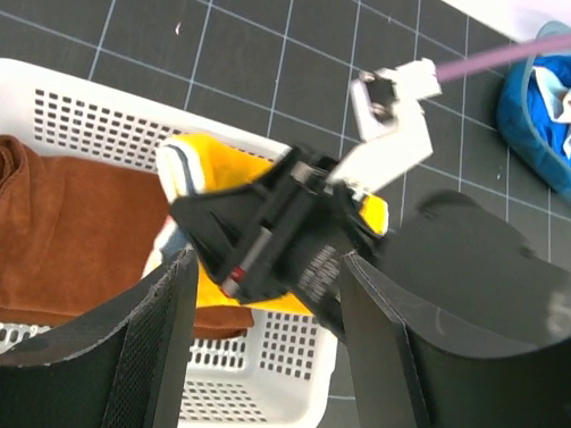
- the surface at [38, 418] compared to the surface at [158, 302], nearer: surface at [38, 418]
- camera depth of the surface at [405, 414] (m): 0.08
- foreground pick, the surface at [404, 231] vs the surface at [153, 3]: surface at [404, 231]
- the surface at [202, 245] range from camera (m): 0.29
